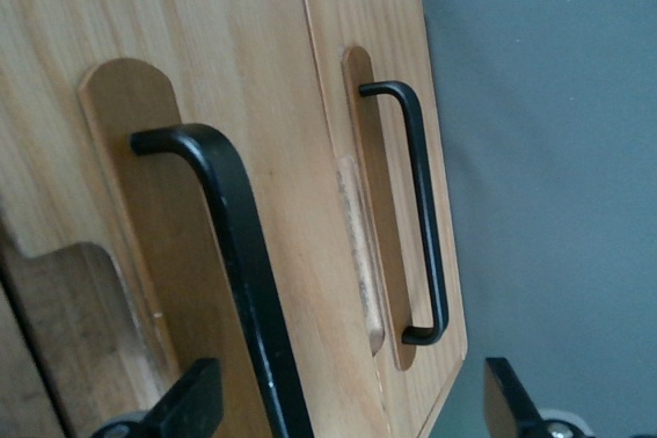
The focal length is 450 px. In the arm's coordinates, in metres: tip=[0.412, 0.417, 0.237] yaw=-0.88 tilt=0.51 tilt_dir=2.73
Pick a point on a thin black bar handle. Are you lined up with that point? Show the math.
Thin black bar handle: at (239, 282)
Going straight down, the gripper lands at: (503, 178)
Offset right in the picture ~ -0.020 m
Offset up in the picture ~ 0.041 m, after correcting for the viewing angle (in raw pixels, the point is below the landing spot)
Picture right, in the arm's axes = (cos(yaw), sin(yaw)) = (cos(-0.88), sin(-0.88)) = (0.637, -0.771)
Picture up, in the arm's axes = (-sin(yaw), cos(yaw)) = (0.771, 0.637)
Move = offset right * picture right + offset up * picture up = -0.020 * (0.637, -0.771) + 0.041 * (0.771, 0.637) = (0.019, 0.042) m
New position = tip + move = (0.412, 0.417) + (0.019, 0.042) = (0.431, 0.459) m
Length of the move = sqrt(0.019**2 + 0.042**2) = 0.046 m
Lined up (within 0.02 m)? 0.046 >= 0.02, so no
